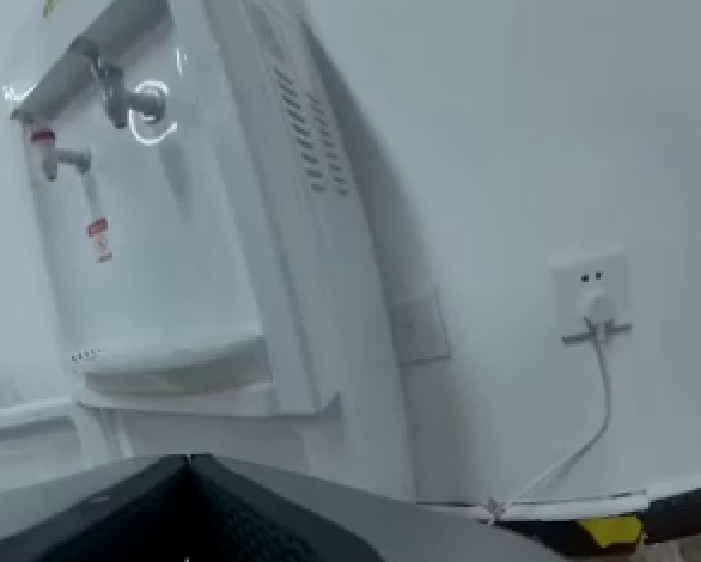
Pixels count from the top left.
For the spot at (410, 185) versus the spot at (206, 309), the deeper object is the spot at (410, 185).
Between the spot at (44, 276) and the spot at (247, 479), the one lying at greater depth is the spot at (44, 276).
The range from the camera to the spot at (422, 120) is 450 mm.
